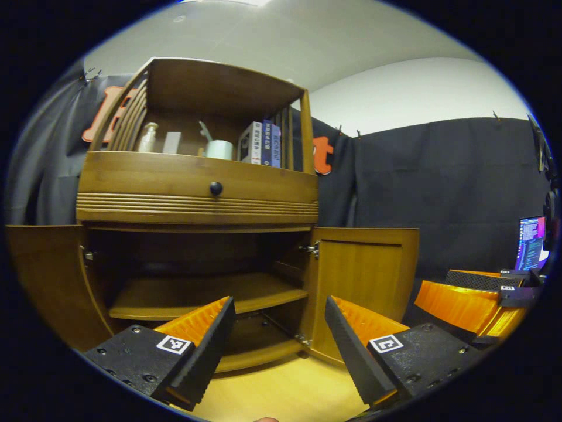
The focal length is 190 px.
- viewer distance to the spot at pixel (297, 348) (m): 0.46
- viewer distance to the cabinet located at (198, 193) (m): 0.30
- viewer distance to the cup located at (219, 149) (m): 0.46
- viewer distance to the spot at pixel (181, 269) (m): 0.54
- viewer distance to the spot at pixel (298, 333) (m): 0.48
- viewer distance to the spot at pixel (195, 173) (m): 0.30
